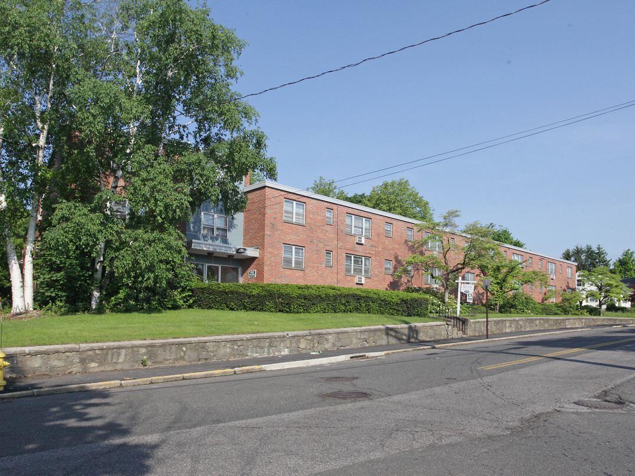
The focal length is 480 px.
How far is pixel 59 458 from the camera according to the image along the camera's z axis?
5183 millimetres

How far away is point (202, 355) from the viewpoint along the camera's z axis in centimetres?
1371

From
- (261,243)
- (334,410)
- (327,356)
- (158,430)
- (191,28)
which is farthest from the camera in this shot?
(261,243)

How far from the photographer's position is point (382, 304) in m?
26.7

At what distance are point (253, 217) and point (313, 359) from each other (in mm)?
15226

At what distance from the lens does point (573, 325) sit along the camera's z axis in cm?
4079

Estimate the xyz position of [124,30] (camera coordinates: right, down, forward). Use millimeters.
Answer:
(-8434, -9094, 21023)

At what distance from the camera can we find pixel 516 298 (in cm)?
4376

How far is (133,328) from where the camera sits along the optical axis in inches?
597

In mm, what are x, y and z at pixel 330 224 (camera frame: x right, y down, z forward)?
(873, -883, 31342)

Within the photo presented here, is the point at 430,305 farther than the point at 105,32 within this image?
Yes

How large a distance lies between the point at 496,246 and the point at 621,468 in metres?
32.7

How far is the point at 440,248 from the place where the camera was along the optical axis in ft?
129

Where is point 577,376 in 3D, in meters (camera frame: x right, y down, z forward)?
(6.10, 3.24, 11.23)

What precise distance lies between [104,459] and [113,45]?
20138 mm

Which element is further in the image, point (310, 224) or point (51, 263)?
point (310, 224)

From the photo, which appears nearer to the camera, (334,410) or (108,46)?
(334,410)

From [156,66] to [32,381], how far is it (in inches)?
541

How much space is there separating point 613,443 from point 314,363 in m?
9.15

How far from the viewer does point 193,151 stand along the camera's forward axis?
20.8 metres

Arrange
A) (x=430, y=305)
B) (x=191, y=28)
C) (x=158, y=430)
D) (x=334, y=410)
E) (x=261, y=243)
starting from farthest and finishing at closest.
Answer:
(x=430, y=305)
(x=261, y=243)
(x=191, y=28)
(x=334, y=410)
(x=158, y=430)

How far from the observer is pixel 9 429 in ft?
21.1

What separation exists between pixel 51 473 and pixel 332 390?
5499 millimetres
